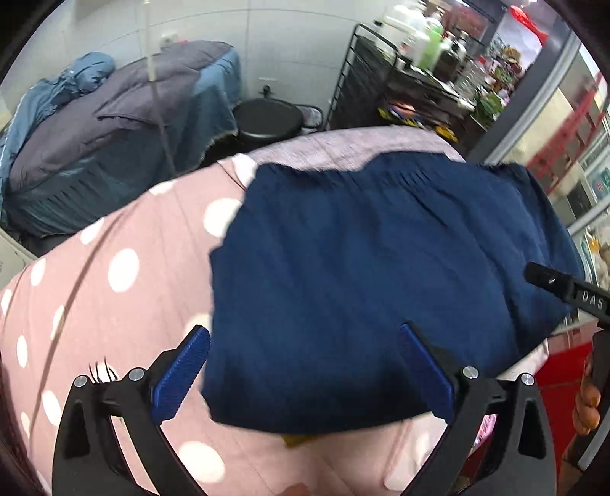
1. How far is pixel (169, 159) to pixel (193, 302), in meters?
I get 0.569 m.
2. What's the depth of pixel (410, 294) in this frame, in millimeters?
Its depth is about 192 mm.
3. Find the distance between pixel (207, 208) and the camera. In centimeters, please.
The camera is 36.3 cm from pixel (207, 208).
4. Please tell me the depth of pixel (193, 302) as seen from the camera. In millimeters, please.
304 mm.
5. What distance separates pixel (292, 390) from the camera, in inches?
I'd say 5.9 in.
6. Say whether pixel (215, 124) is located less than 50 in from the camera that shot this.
Yes.
